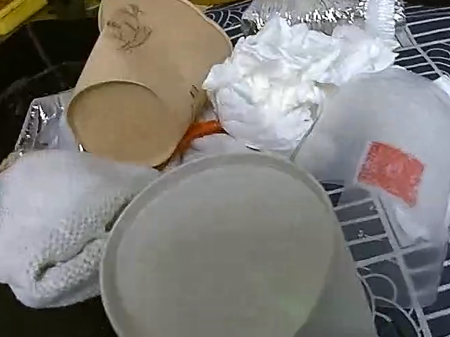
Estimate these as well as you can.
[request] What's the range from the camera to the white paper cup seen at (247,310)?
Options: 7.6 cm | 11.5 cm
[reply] 7.6 cm
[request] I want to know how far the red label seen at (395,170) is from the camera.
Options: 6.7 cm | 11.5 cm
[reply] 11.5 cm
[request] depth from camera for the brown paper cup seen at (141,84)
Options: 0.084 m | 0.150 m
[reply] 0.150 m
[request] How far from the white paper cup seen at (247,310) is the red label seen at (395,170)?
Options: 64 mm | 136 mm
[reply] 64 mm
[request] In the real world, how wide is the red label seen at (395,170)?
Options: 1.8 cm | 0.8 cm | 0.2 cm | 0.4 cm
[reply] 1.8 cm
